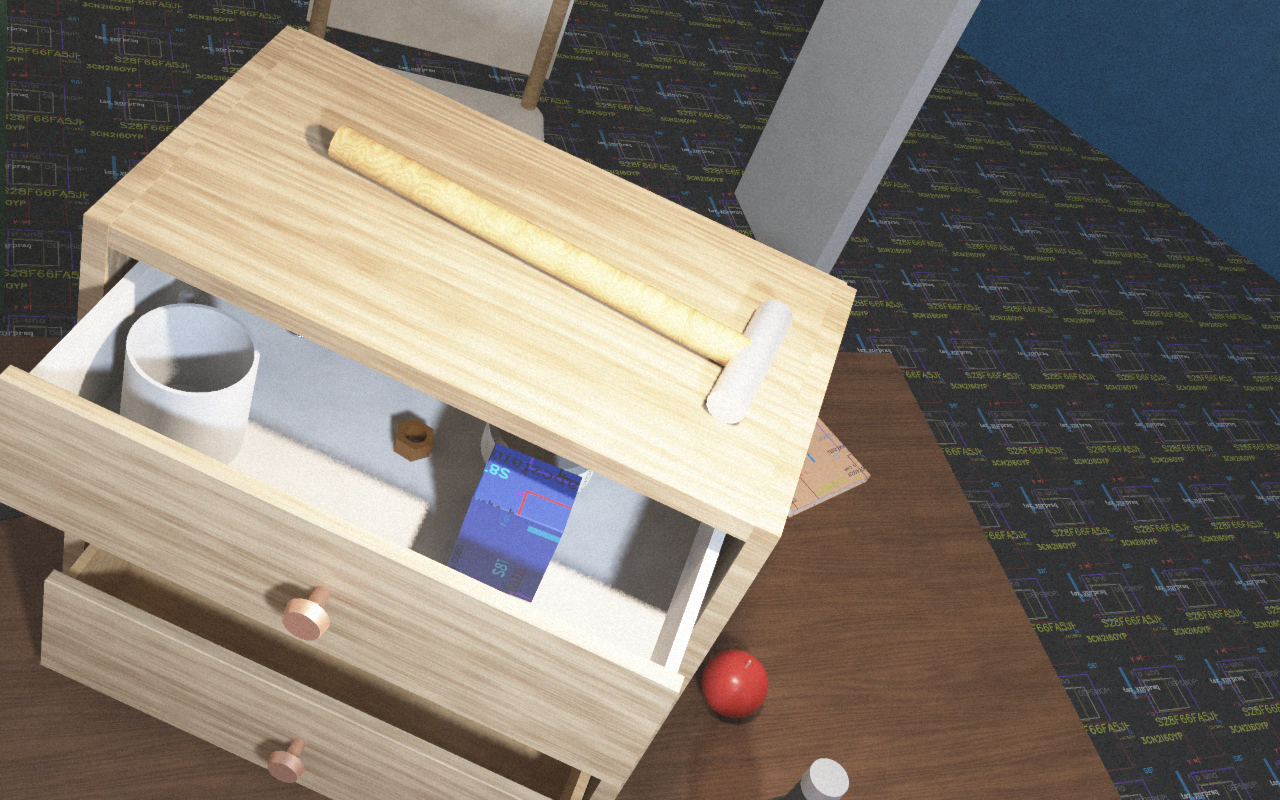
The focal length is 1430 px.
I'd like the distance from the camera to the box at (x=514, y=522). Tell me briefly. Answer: 91.2 cm or so.
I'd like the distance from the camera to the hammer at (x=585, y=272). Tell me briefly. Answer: 97.0 cm or so.
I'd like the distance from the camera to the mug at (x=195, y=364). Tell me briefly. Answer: 97.6 cm or so.
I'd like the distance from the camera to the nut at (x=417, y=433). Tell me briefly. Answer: 102.4 cm or so.
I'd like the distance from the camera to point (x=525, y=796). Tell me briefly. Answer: 104.2 cm or so.
